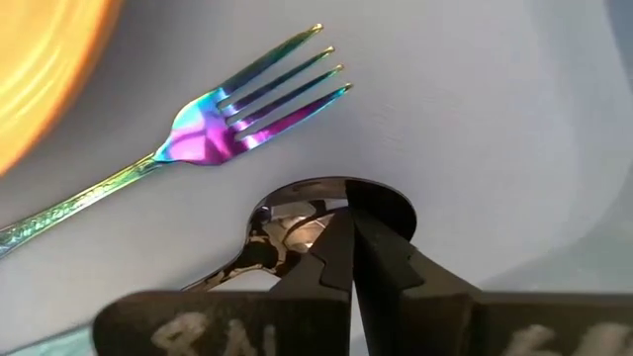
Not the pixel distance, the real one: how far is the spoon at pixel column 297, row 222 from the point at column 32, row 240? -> about 4.2 inches
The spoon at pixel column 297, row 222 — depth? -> about 4.7 inches
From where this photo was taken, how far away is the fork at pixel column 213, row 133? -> about 4.4 inches
